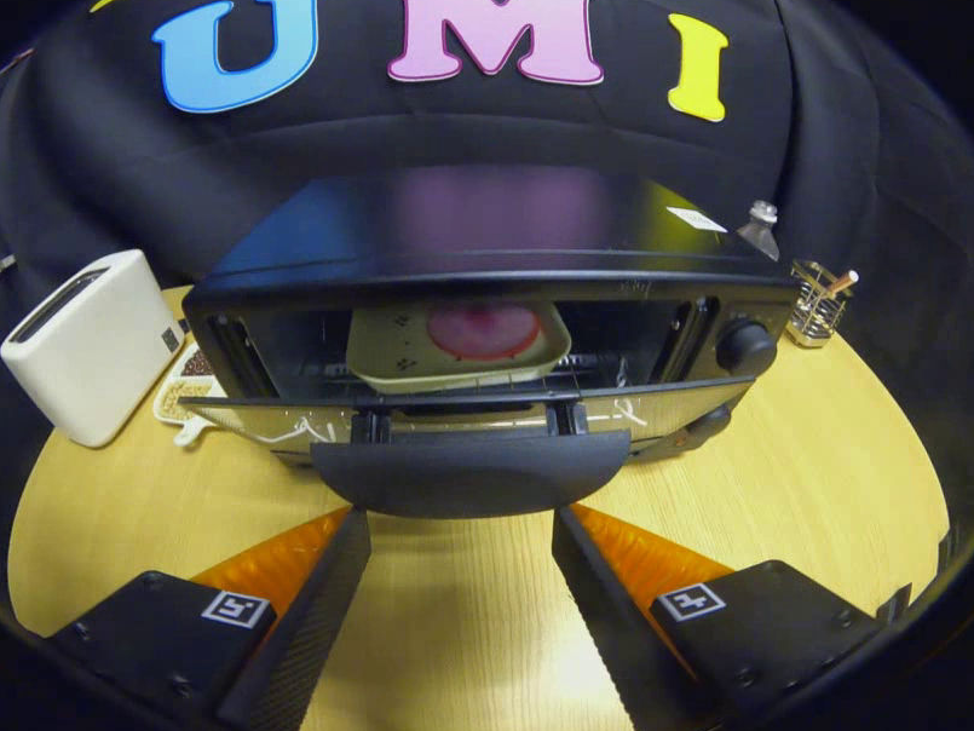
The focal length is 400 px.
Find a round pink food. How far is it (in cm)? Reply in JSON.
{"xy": [484, 332], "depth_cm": 28.1}
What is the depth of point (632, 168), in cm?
64.0
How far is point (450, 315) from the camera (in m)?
0.297
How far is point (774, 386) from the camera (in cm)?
32.1
